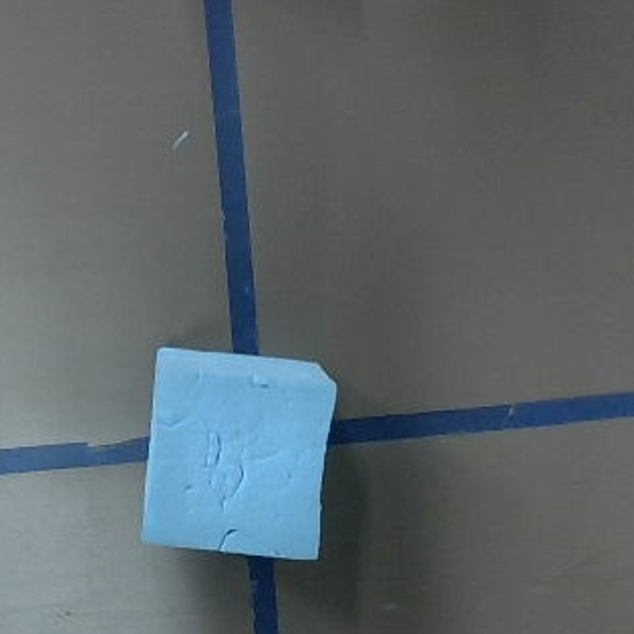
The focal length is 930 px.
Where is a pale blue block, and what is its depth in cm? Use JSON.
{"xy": [240, 421], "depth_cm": 31.1}
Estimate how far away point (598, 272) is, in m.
0.360
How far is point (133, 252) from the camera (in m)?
0.359
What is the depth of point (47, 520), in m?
0.378
